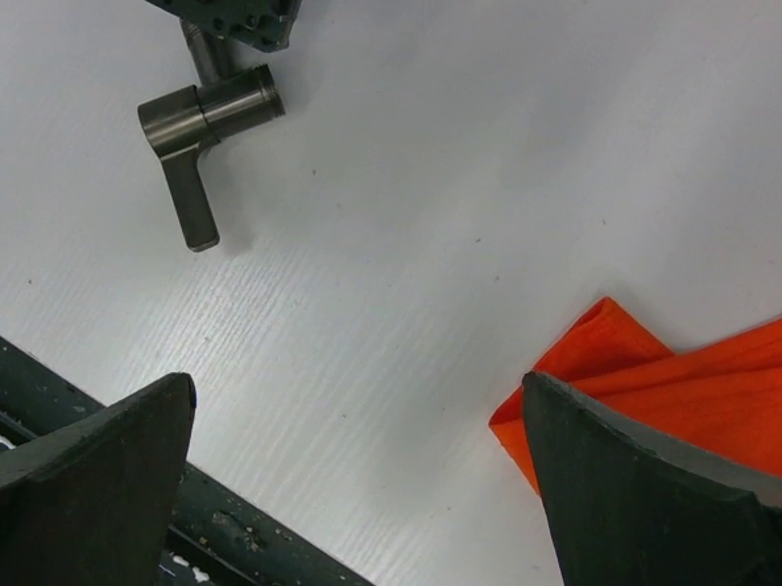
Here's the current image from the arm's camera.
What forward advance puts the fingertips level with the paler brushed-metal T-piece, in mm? 156mm
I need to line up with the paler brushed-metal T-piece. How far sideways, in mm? left by 73mm
